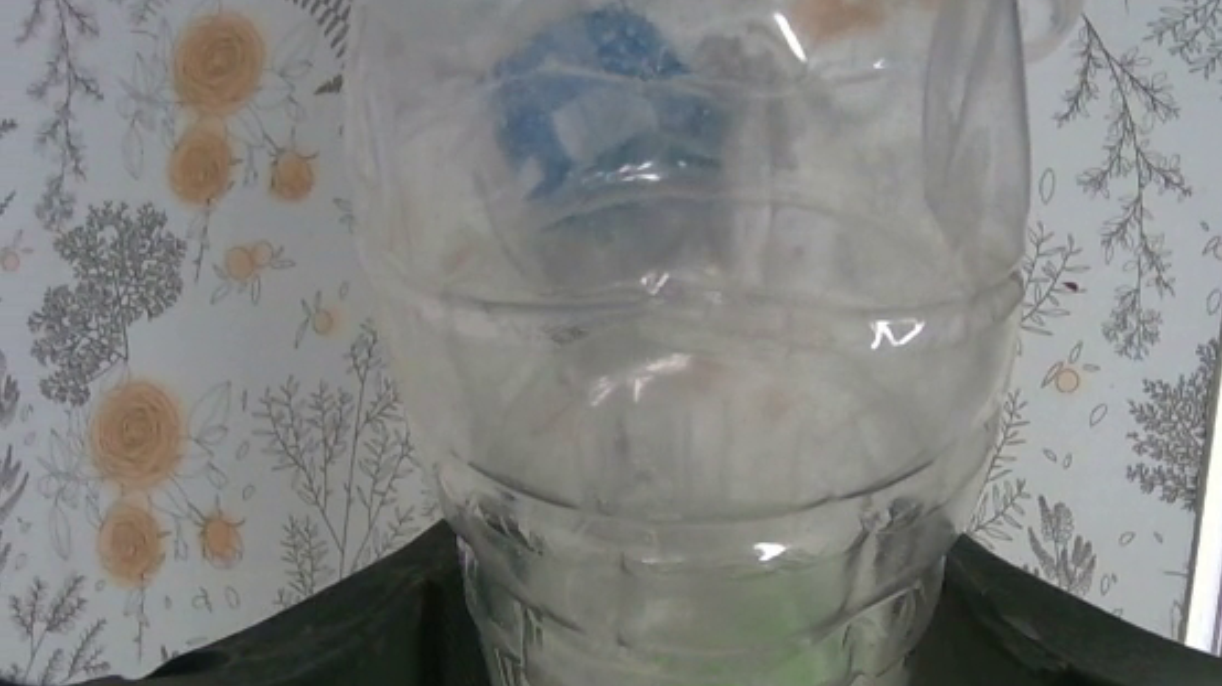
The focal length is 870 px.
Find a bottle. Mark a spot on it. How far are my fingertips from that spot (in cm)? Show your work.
Where the fingertips would meet: pixel (702, 503), depth ~ 14.9 cm
Bottle: pixel (687, 118), depth ~ 28.1 cm
Ahead = object depth - fingertip depth = 28.1 - 14.9 = 13.2 cm
Right of the fingertips ~ -0.4 cm
Down from the fingertips ~ -10.9 cm
Straight-line distance = sqrt(ahead**2 + right**2 + down**2) = sqrt(13.2**2 + (-0.4)**2 + (-10.9)**2) = 17.1 cm
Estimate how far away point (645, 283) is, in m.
0.285
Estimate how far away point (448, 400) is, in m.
0.291
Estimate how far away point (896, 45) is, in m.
0.285
